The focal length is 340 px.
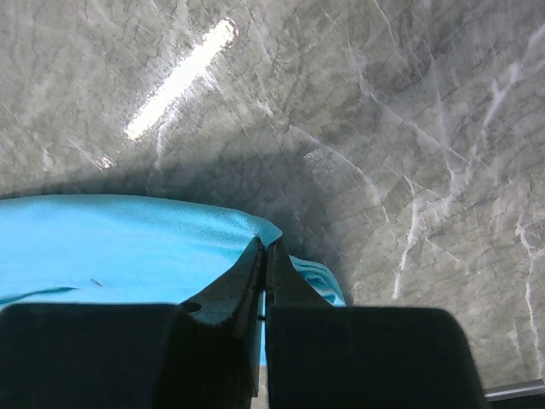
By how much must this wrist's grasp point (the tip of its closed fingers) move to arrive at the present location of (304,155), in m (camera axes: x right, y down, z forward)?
(0.018, -0.043, 0.025)

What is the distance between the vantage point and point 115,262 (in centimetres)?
23.1

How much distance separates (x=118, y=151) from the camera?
0.191 metres

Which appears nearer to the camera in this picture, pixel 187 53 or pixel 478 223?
pixel 187 53

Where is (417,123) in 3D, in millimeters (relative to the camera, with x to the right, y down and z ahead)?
(64, -37, 155)

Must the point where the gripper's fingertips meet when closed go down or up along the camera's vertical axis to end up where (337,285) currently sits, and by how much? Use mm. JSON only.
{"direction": "down", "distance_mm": 37}

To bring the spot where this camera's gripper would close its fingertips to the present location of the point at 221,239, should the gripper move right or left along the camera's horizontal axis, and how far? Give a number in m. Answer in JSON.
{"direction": "left", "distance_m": 0.028}

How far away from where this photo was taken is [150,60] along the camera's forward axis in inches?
6.18

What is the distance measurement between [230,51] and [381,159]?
89 millimetres

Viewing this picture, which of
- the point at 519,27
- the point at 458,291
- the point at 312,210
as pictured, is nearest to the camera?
the point at 519,27

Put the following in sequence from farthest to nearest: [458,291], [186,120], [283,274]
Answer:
1. [458,291]
2. [186,120]
3. [283,274]

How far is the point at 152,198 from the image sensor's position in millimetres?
199

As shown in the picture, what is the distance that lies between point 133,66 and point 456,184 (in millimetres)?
171

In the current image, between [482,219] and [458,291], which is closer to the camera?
[482,219]

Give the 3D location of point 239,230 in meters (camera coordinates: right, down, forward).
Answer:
(-0.022, 0.015, 0.182)

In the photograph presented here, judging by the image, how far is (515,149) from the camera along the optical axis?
155mm

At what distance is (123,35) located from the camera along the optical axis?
152mm

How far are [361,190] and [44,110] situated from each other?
179mm

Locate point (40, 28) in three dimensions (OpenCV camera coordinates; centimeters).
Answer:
(-11.3, -8.2, 15.6)

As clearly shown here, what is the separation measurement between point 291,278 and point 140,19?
0.132 meters

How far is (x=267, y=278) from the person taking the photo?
0.320 ft

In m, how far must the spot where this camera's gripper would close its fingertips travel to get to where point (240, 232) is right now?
0.037

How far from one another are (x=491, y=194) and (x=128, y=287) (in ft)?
0.810

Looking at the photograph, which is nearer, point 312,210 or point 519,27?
point 519,27

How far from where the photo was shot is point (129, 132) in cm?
18.3

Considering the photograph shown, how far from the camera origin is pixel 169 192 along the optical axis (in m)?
0.203

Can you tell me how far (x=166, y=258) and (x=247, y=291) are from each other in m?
0.146
